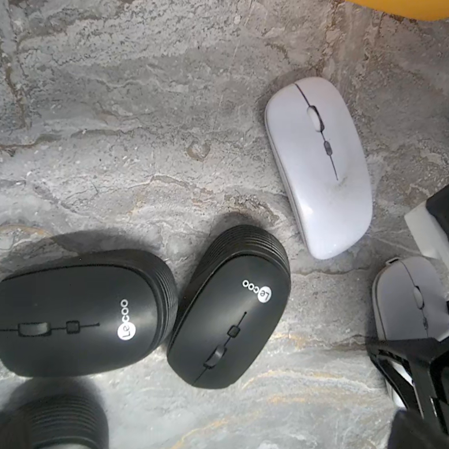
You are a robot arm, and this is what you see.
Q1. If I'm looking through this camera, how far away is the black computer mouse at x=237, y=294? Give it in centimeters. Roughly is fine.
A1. 22 cm

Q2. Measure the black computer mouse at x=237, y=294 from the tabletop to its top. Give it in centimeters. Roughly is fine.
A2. 3 cm

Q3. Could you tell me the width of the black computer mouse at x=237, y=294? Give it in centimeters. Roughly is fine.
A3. 6 cm

